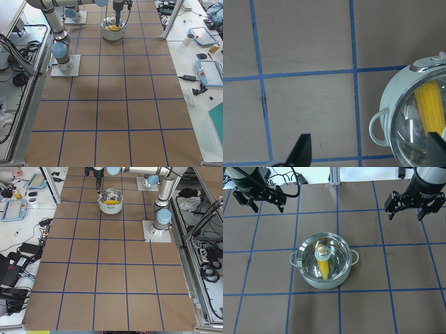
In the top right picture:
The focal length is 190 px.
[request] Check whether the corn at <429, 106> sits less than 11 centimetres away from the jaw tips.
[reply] Nope.
